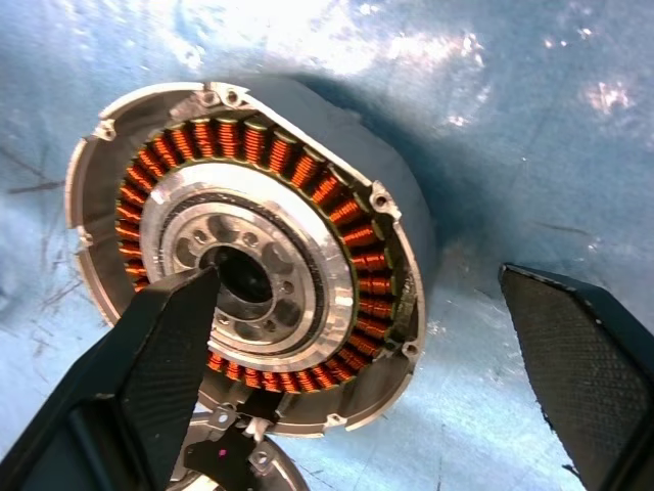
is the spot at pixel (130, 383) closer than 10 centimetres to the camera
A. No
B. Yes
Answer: B
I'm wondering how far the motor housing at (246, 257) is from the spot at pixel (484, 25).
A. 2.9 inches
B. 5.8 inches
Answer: A
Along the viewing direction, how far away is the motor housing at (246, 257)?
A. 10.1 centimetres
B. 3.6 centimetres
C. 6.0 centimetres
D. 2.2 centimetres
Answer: A
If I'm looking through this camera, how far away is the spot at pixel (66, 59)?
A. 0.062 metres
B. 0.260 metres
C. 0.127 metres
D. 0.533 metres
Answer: C
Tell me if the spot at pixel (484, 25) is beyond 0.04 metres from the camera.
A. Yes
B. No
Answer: A
